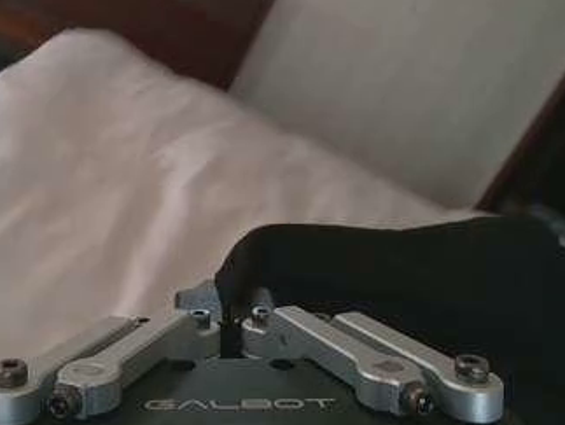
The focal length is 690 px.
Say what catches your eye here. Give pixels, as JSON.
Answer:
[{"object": "black cloth", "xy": [443, 291]}]

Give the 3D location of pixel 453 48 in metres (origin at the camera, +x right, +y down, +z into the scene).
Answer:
(0.825, -0.808, 3.455)

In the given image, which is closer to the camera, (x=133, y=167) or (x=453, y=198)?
(x=133, y=167)

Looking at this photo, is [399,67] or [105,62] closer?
[105,62]

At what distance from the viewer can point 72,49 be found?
1.243 metres

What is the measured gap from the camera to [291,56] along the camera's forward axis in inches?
133.16

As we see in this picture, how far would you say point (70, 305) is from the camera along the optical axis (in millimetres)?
595

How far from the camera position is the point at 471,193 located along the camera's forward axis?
3770 mm

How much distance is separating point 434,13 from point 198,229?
283.4cm

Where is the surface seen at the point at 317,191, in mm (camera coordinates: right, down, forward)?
(59, -40, 1267)

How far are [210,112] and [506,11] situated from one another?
2.514 m

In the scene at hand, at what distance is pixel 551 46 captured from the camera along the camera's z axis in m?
3.505

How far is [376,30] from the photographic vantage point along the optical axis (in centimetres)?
337.9

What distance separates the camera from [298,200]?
1158 millimetres

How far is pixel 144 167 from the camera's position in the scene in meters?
0.971

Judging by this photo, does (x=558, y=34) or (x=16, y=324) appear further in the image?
(x=558, y=34)

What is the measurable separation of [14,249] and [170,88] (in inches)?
31.57

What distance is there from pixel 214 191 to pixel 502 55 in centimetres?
286.5
